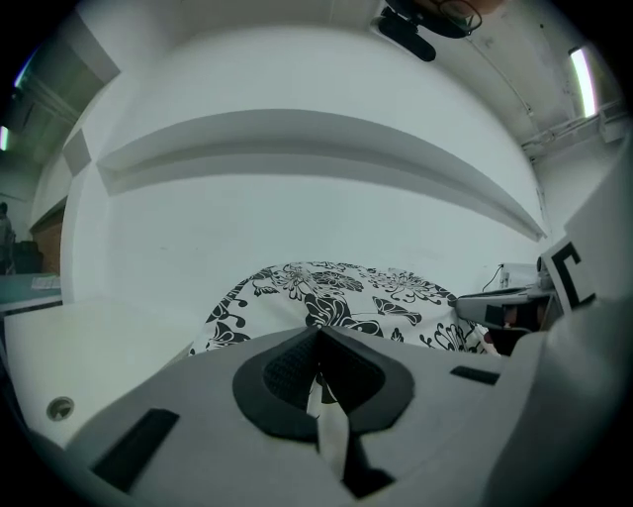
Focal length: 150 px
Input: I need the actual distance from the spot at pixel column 402, row 362 to the spot at pixel column 392, row 373, not the on-screen one. Roughly is fine.
Output: 1 cm
Input: How far away from the viewer does the spot at pixel column 241, row 370 sit? Roughly is fine.
Output: 5 cm
Input: I'd like the distance from the camera to the spot at pixel column 392, row 373. Roughly is fine.
Output: 5 cm
Input: distance camera the spot at pixel column 389, row 377
Roughly is fine.
Output: 5 cm
Input: Give the depth of the spot at pixel column 245, row 367 relative to the camera. Roughly is fine.
Output: 5 cm
Input: Depth reading at the spot at pixel column 402, row 362? Roughly is fine.
Output: 6 cm
Input: The spot at pixel column 239, row 367 — depth? Roughly is fine.
Output: 5 cm
